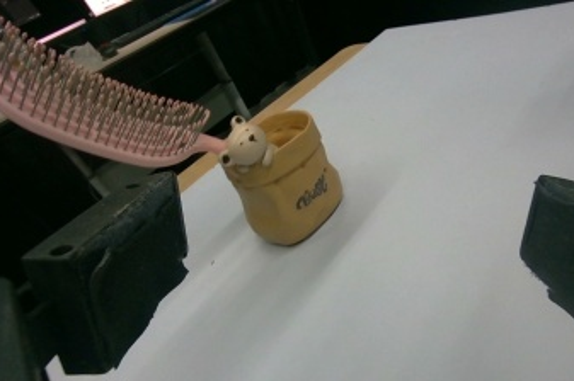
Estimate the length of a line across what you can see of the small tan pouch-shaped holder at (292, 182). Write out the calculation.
True span ≈ 7.1 cm
Opposite edges: (238, 193), (324, 151)
Span in pixels = √((324 − 238)² + (193 − 151)²) = 96 px
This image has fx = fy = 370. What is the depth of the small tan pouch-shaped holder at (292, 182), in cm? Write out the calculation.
Distance = focal length × true span ÷ span in pixels = 370 × 7.1 ÷ 96 = 27.4 cm
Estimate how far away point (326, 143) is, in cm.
40.4
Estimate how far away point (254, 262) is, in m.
0.295
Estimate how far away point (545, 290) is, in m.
0.196
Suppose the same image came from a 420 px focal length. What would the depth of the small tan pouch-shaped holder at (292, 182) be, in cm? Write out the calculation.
Distance = focal length × true span ÷ span in pixels = 420 × 7.1 ÷ 96 = 31.1 cm
